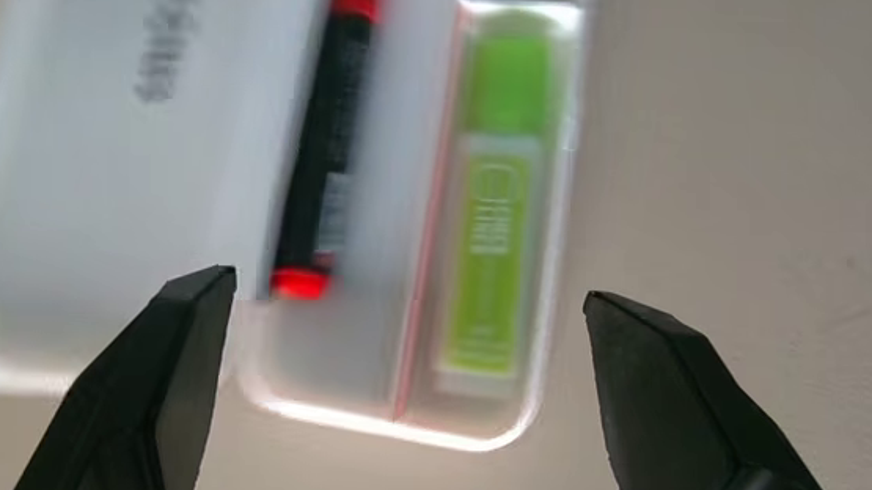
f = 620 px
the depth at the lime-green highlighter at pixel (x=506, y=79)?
7.7 inches
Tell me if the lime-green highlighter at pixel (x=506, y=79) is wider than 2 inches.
no
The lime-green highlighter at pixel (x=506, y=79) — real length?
4.5 inches
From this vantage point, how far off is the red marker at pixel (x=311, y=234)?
7.5 inches
